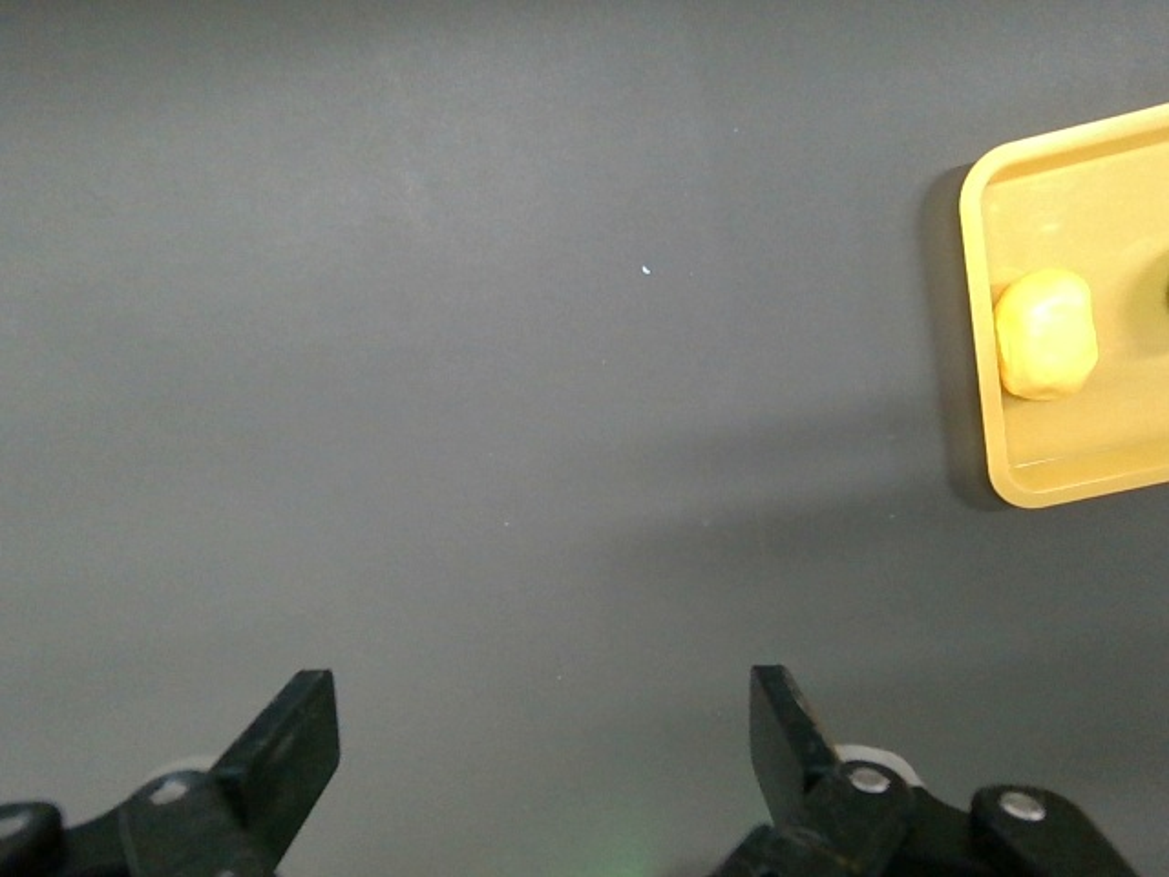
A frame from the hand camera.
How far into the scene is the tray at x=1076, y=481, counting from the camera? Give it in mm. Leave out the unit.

526

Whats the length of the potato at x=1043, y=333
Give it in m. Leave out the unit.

0.089

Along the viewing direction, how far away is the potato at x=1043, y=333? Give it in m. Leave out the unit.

0.477

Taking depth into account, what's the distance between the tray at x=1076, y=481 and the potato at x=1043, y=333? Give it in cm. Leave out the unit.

12.8

